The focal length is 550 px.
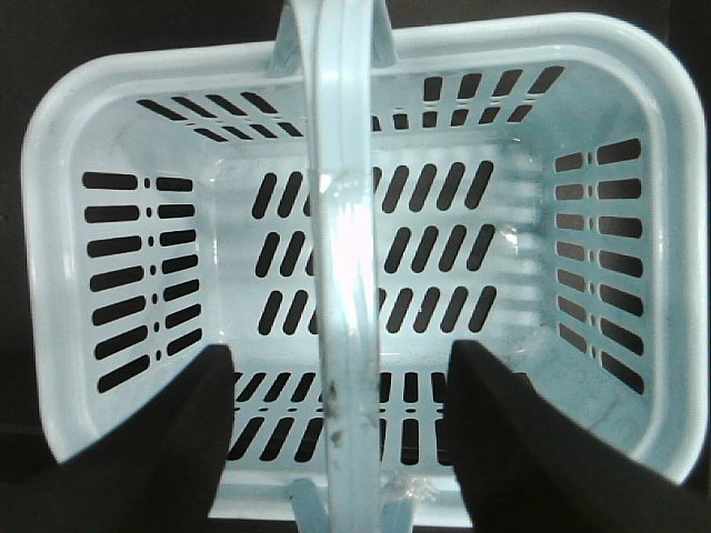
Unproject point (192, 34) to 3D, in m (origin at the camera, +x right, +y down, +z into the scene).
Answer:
(-0.104, -0.147, 0.389)

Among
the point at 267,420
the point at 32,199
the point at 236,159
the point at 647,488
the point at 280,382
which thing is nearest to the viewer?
the point at 647,488

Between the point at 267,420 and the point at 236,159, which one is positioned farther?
the point at 236,159

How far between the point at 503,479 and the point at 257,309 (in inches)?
12.21

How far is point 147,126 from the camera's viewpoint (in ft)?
0.941

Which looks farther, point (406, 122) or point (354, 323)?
point (406, 122)

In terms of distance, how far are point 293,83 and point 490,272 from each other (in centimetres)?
18.7

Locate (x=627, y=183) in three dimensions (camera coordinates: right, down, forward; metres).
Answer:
(0.125, -0.026, 0.241)

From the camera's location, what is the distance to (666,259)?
213mm

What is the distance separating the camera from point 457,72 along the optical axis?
231mm

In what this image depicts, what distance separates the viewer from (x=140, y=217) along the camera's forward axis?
0.309m

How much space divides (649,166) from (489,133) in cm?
13.8

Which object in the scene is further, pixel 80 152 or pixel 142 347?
pixel 142 347

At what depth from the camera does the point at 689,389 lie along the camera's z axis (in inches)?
8.19

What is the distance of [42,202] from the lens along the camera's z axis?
0.247 meters

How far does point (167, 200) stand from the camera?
33.6cm

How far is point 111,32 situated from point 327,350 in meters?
0.368

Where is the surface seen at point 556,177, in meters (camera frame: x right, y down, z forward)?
(0.125, -0.039, 0.319)

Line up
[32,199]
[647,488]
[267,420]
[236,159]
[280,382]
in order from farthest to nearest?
1. [236,159]
2. [280,382]
3. [267,420]
4. [32,199]
5. [647,488]

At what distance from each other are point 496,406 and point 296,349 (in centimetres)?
29.6

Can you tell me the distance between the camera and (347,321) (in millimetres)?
119

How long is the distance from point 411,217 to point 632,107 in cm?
16.5

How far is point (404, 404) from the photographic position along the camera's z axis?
0.297 meters
